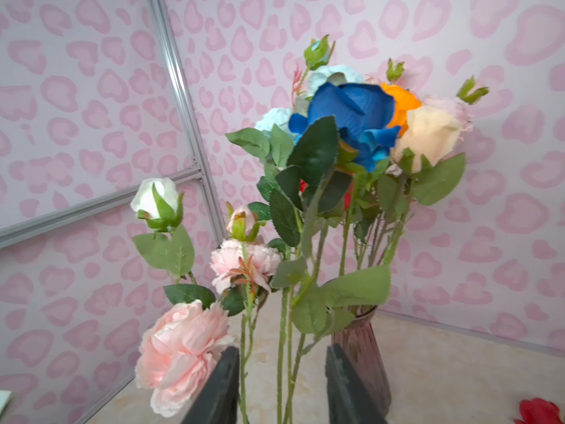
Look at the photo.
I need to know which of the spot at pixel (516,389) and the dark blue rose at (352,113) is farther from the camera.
spot at pixel (516,389)

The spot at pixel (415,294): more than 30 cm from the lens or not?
yes

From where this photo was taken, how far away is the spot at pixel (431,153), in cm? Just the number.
23.5

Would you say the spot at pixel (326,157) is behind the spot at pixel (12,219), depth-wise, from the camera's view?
no

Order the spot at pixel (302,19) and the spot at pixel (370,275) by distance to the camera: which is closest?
spot at pixel (370,275)

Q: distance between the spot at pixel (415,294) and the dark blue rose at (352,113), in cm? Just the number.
58.4

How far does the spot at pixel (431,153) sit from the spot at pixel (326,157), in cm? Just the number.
12.9

